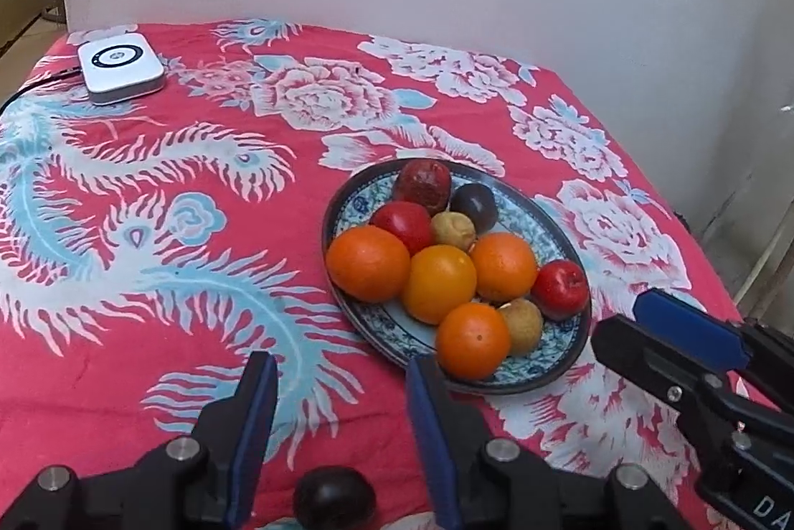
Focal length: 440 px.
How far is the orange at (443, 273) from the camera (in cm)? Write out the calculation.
True size ≈ 3.4 cm
Endpoints: (428, 323), (452, 246)
Size in the image = √((452 - 428)² + (323 - 246)²) = 81 px
Depth = focal length × true size / size in the image = 440 × 3.4 / 81 = 18.5 cm
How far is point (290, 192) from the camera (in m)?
0.240
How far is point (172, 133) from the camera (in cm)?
24.8
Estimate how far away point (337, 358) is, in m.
0.181
